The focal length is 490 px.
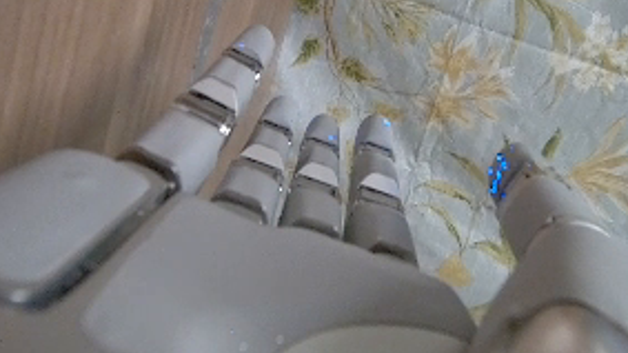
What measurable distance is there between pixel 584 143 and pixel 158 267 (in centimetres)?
54.0

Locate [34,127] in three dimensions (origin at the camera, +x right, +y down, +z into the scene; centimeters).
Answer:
(-8.0, -1.4, 14.9)

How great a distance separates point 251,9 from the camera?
337 mm

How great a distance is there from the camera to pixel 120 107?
19.7 cm

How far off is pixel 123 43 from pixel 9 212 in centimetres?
12.5

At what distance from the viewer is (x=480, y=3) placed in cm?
47.3

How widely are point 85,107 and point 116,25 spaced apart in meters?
0.028

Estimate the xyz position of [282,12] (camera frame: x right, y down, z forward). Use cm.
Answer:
(-2.8, -14.3, 45.0)

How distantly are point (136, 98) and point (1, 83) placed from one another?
0.266 ft

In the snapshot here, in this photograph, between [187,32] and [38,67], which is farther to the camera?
[187,32]

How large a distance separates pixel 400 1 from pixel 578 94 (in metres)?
0.206

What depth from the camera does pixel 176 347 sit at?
6.1 cm

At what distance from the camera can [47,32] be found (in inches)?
5.44

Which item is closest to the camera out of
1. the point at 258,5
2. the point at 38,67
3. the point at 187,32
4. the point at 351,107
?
the point at 38,67

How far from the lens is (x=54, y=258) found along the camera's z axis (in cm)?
6.6

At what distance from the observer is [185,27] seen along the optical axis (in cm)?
23.3

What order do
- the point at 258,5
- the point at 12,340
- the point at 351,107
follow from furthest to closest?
the point at 351,107 → the point at 258,5 → the point at 12,340

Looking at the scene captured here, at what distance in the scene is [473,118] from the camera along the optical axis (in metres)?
0.518

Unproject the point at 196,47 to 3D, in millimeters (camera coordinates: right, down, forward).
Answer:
(-61, -63, 256)

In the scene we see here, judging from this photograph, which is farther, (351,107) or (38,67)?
(351,107)

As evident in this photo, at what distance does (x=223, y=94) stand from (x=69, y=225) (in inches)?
2.50

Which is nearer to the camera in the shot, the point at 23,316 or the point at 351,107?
the point at 23,316

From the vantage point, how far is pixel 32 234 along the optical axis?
0.222 ft
